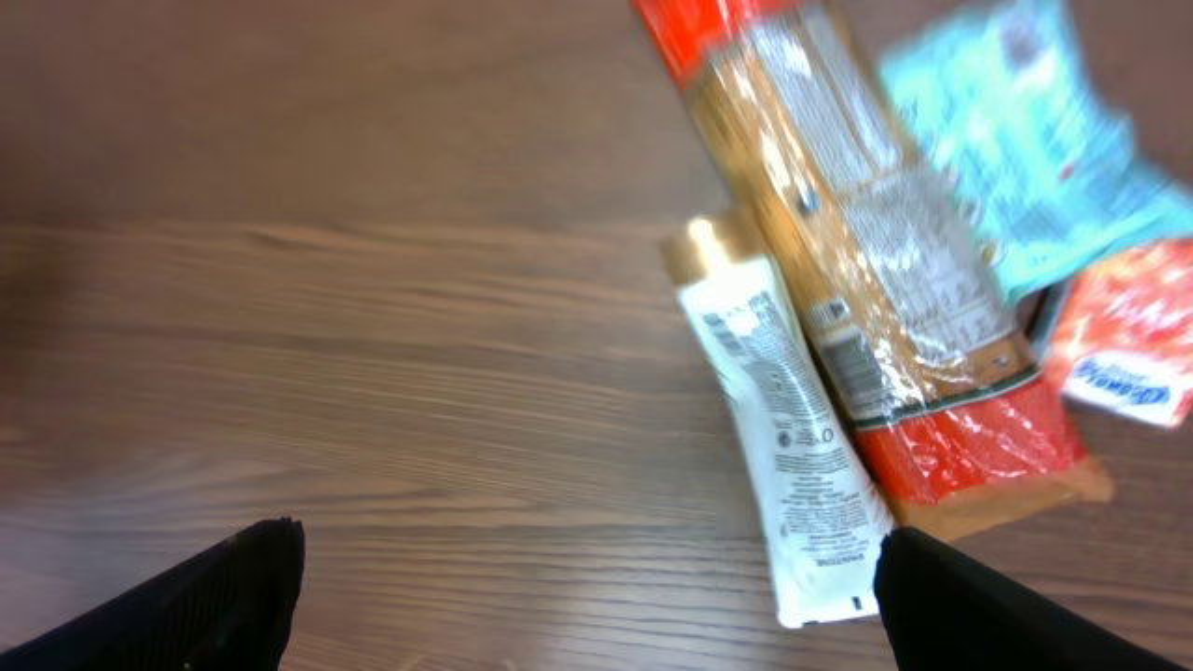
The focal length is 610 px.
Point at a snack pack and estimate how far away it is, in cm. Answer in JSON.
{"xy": [1121, 351], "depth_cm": 24.8}
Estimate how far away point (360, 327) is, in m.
0.390
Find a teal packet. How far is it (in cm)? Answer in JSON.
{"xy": [1067, 202], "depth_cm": 25.2}
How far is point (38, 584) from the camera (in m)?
0.500
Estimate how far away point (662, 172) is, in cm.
32.8
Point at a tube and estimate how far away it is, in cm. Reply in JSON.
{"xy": [822, 509], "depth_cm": 27.4}
